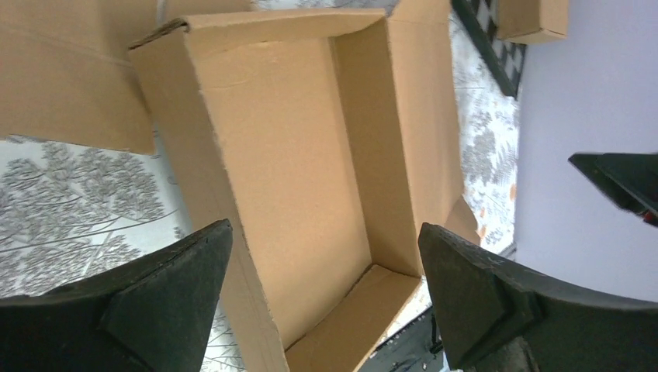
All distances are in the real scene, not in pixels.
Estimate the distance that separates the point at (337,227) and the point at (340,104). Answer in a sentence.

The straight-line distance between the point at (337,227) and the point at (340,104) is 12.2 cm.

Where along the depth axis is the point at (177,98), counting from the camera? Answer in a sentence.

Looking through the camera, the point at (177,98) is about 16.5 cm away.

Measure the point at (177,98) to the point at (114,353), straight line. Answer in a sentence.

The point at (177,98) and the point at (114,353) are 12.8 cm apart.

